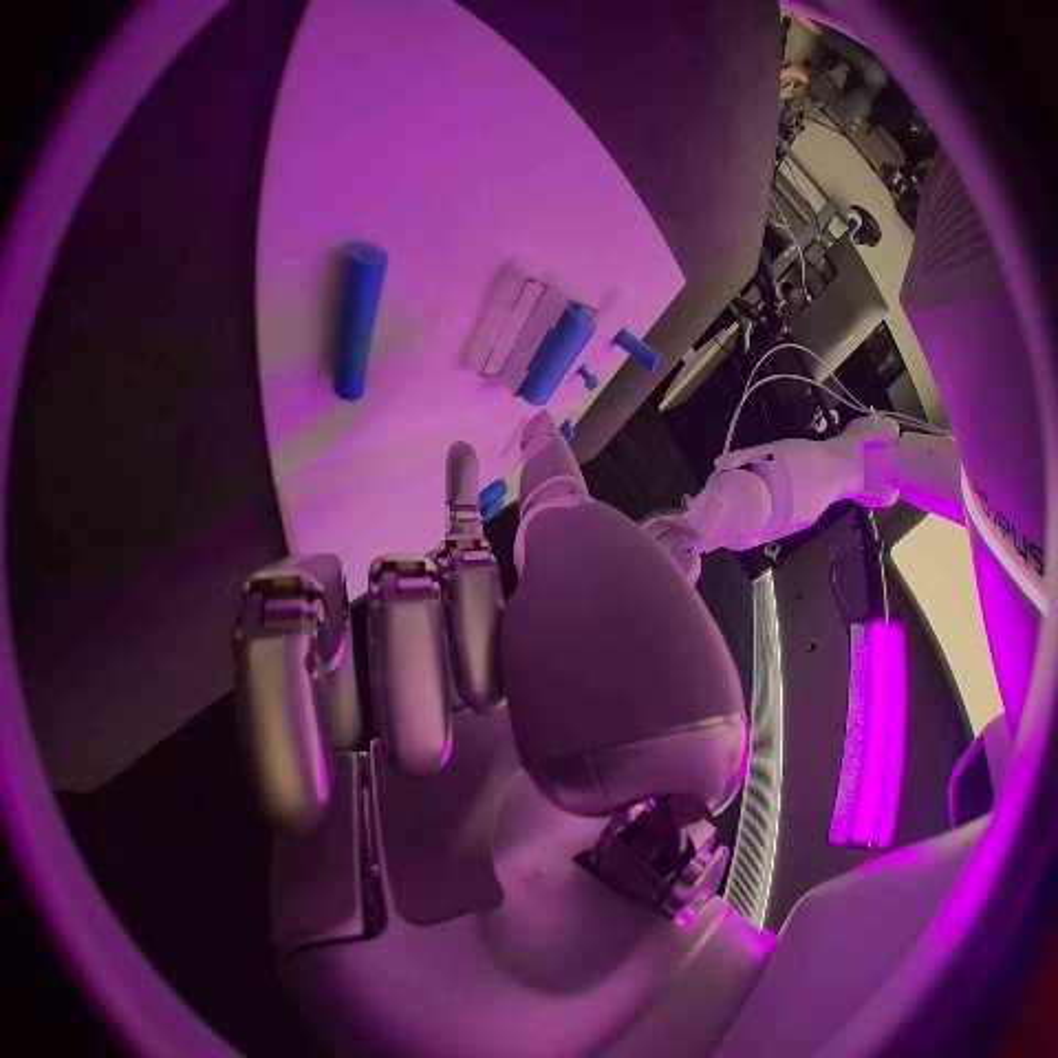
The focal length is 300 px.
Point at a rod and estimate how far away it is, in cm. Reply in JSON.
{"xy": [358, 320], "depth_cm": 8.1}
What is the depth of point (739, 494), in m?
0.319
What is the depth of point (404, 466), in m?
0.200
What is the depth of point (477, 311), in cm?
13.7
